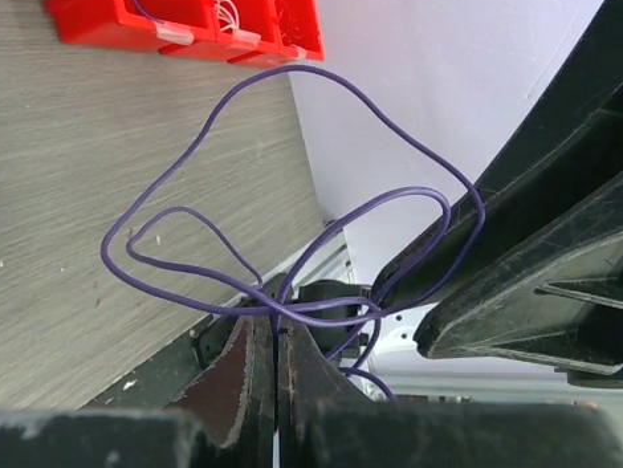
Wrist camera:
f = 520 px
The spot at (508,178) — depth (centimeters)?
15.9
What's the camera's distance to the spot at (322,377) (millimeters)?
93
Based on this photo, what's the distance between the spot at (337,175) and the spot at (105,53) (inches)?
17.7
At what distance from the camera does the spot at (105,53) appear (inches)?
18.2
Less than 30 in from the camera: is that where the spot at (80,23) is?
Yes.
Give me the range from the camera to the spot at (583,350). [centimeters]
17.2
